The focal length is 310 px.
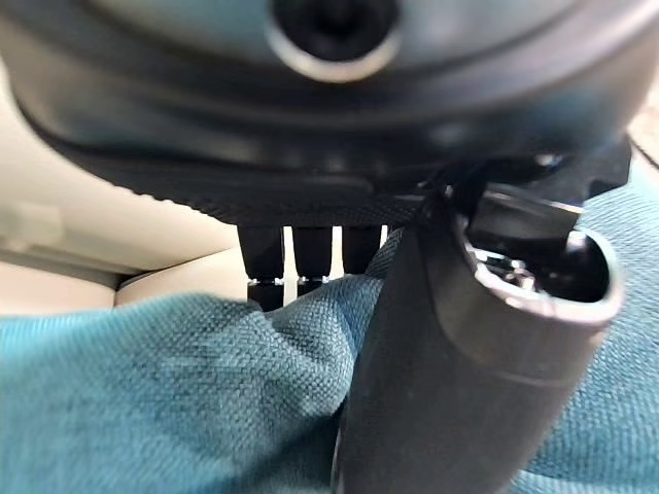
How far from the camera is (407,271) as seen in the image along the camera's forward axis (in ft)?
0.225

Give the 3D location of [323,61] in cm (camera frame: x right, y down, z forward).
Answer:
(-0.3, -2.8, 4.4)

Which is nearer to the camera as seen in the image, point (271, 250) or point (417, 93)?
point (417, 93)

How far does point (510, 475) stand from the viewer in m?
0.072

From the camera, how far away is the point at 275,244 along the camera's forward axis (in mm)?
133

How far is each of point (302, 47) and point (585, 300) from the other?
0.069 m

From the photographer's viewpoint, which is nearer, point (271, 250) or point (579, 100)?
point (579, 100)

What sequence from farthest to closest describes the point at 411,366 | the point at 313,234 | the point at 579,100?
the point at 313,234 → the point at 411,366 → the point at 579,100

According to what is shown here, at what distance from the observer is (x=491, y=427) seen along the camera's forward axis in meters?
0.064

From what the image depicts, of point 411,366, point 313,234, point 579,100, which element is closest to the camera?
point 579,100

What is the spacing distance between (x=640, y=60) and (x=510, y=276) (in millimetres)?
38

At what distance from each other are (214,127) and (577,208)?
0.228 feet

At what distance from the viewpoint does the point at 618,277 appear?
0.060 meters

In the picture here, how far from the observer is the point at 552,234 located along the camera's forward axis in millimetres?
65

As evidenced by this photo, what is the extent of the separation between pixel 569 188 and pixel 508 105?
0.026m

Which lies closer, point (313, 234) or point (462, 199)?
point (462, 199)

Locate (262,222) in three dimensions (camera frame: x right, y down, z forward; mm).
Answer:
(-21, -9, 80)

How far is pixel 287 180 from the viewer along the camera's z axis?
2.42 inches

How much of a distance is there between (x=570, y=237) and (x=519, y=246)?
10 millimetres

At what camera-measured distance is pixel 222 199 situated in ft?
0.229

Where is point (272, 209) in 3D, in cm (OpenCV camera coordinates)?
(-1.8, -1.3, 7.9)

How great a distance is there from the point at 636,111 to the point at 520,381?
5.0 cm

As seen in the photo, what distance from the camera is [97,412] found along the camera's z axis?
8.1cm
